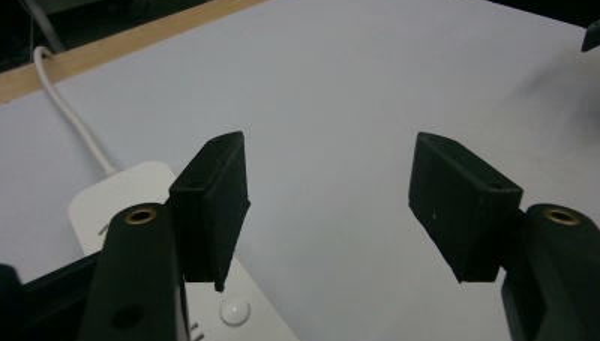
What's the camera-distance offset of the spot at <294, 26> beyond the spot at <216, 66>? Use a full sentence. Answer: Subtracting the depth of the spot at <216, 66> from that of the spot at <294, 26> gives 0.069 m.
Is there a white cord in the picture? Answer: Yes, there is.
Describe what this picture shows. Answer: Two dark gripper jaws are held open above a pale surface, with a white corded device partly hidden behind the left one.
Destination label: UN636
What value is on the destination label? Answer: UN636
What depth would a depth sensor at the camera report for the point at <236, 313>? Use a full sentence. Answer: The depth of the point at <236, 313> is 0.168 m.
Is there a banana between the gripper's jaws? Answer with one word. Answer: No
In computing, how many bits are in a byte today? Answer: Eight bits
